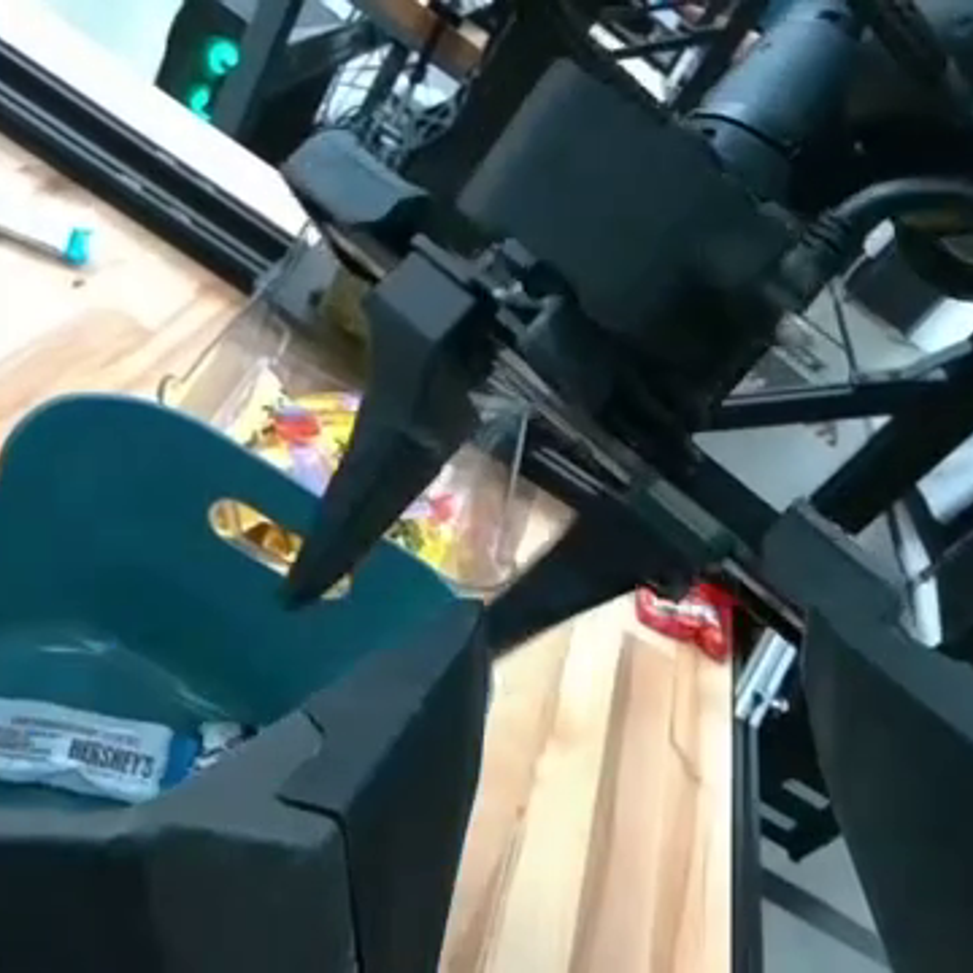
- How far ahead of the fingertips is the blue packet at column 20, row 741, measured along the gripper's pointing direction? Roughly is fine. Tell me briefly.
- About 17 cm.
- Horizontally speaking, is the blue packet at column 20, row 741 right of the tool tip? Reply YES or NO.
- NO.
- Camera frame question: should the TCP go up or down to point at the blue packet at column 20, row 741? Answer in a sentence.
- Nudge it down.
